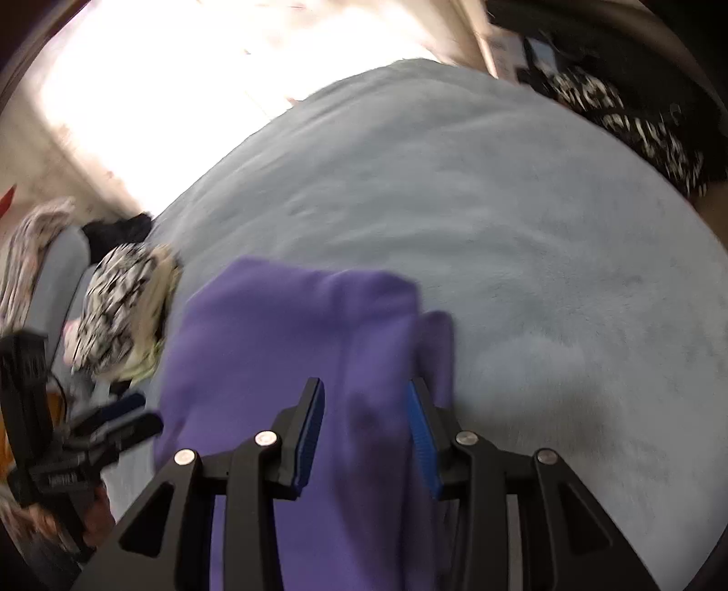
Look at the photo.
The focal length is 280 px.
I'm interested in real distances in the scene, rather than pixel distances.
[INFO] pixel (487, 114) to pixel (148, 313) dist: 70.5 cm
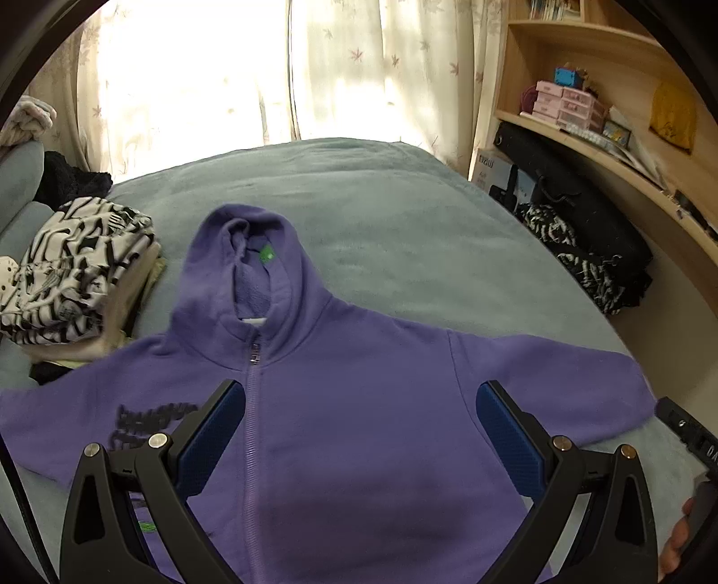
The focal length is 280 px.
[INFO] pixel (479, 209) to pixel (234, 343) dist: 63.2 cm
